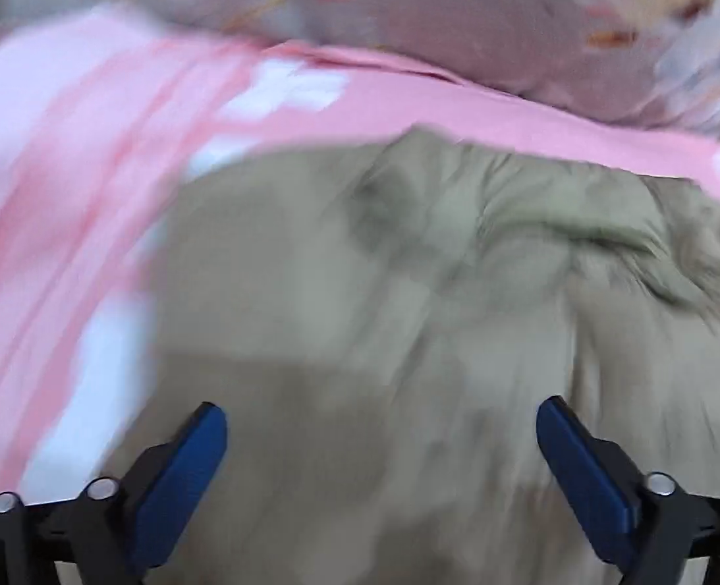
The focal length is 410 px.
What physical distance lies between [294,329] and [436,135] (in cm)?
15.7

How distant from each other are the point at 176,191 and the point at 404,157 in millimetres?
144

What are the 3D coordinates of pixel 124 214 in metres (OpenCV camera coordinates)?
(-0.153, -0.049, 0.226)

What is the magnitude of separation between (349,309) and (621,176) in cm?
22.1

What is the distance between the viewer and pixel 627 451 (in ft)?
0.44

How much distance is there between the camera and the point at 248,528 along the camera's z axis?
0.11m

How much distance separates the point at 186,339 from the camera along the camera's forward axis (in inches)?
5.99

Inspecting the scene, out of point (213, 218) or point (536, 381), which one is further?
point (213, 218)

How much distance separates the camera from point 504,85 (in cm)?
38.0

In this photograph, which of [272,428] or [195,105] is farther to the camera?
[195,105]

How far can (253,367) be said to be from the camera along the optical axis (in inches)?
5.95

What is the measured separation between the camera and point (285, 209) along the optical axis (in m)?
0.21

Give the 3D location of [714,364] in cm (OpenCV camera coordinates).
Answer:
(21.0, 4.4, 16.9)

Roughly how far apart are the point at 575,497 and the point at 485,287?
0.12 metres

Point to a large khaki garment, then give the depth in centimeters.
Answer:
(443, 319), 17.5 centimeters

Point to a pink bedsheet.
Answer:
(15, 221)

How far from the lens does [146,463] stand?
7.8 cm

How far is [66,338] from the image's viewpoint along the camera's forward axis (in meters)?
0.17

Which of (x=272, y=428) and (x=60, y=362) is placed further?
(x=60, y=362)
